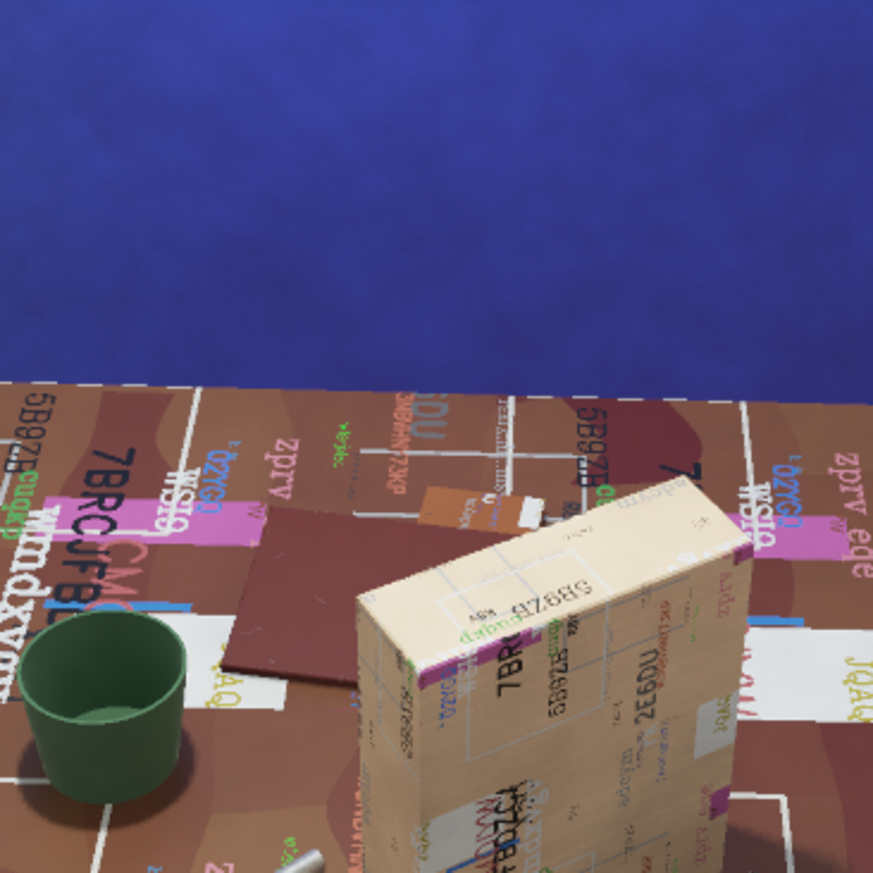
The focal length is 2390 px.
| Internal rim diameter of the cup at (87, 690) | 5.4 cm |
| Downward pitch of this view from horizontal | 37° |
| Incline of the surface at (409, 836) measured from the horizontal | 90° |
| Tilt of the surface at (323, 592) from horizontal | 9° |
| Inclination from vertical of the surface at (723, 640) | 0° |
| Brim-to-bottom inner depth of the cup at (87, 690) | 4.0 cm |
